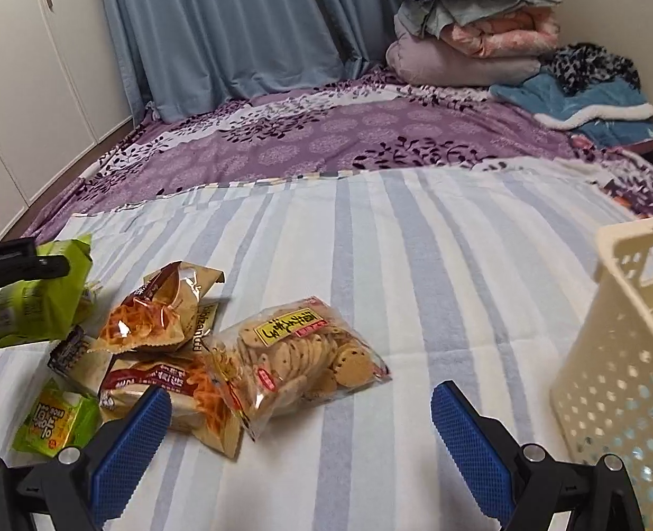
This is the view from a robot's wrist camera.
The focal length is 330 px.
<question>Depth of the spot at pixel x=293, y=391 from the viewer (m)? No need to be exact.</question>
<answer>0.16 m</answer>
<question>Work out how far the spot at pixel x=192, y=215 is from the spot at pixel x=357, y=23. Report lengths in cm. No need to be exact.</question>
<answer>113 cm</answer>
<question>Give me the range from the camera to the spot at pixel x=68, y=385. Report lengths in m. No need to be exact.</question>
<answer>0.21 m</answer>
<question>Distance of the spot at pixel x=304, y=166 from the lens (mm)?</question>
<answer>631 mm</answer>
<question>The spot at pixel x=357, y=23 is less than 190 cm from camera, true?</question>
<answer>Yes</answer>
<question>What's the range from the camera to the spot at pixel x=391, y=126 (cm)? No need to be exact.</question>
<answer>74 cm</answer>
